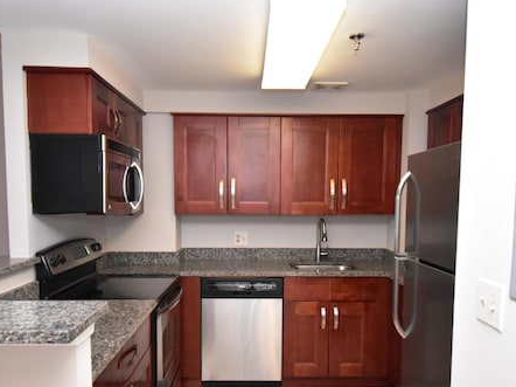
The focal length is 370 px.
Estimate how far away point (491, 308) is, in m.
1.019
